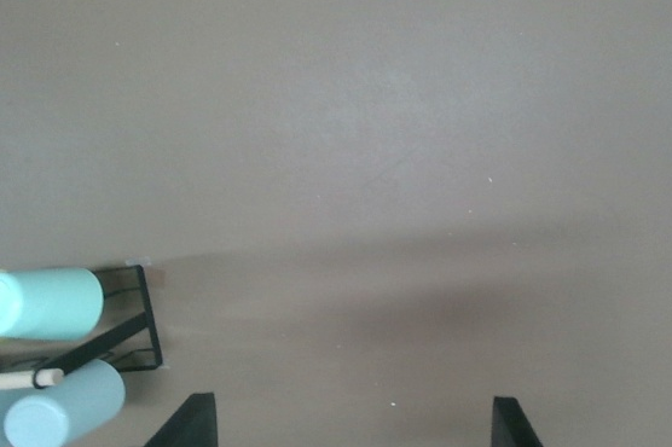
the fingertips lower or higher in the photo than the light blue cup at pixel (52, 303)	Lower.
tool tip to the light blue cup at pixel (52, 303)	40.1 centimeters.
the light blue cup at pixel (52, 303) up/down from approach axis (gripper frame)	3.3 centimeters down.
